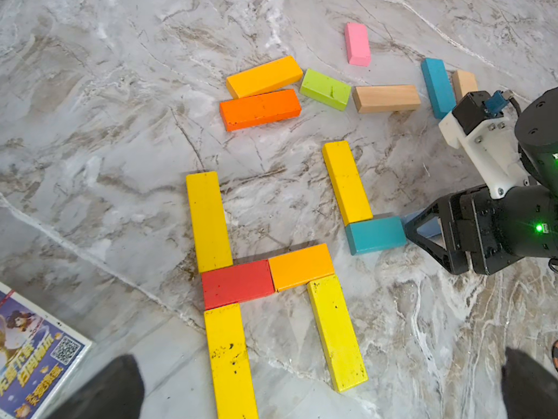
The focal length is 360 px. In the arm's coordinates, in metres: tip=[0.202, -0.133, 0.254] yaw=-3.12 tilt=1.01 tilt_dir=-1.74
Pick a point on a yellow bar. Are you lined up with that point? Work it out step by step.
Yellow bar: pixel (227, 348)
Where the gripper would land if lowered vertically: (235, 379)
Offset right in the image ≈ -0.010 m
Offset up in the image ≈ 0.020 m
Image right, in the arm's axes = (cos(yaw), sin(yaw)) = (cos(-3.12), sin(-3.12)) = (-1.000, -0.022)
Image up, in the arm's axes = (-sin(yaw), cos(yaw)) = (0.022, -1.000)
Move = offset right × image right + offset up × image up = -0.010 × (-1.000, -0.022) + 0.020 × (0.022, -1.000) = (0.010, -0.020) m
Goal = tip + move = (0.202, -0.133) + (0.010, -0.020) = (0.212, -0.153) m
Length of the move = √(0.010² + (-0.020)²) = 0.022 m
Lined up (within 0.02 m)? 0.022 ≥ 0.02, so no
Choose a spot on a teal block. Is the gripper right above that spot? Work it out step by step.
Teal block: pixel (371, 236)
Where the gripper would land if lowered vertically: (235, 379)
Offset right in the image ≈ 0.125 m
Offset up in the image ≈ 0.120 m
Image right, in the arm's axes = (cos(yaw), sin(yaw)) = (cos(-3.12), sin(-3.12)) = (-1.000, -0.022)
Image up, in the arm's axes = (-sin(yaw), cos(yaw)) = (0.022, -1.000)
Move = offset right × image right + offset up × image up = 0.125 × (-1.000, -0.022) + 0.120 × (0.022, -1.000) = (-0.122, -0.123) m
Goal = tip + move = (0.202, -0.133) + (-0.122, -0.123) = (0.080, -0.256) m
Length of the move = √((-0.122)² + (-0.123)²) = 0.173 m
Lined up (within 0.02 m)? 0.173 ≥ 0.02, so no
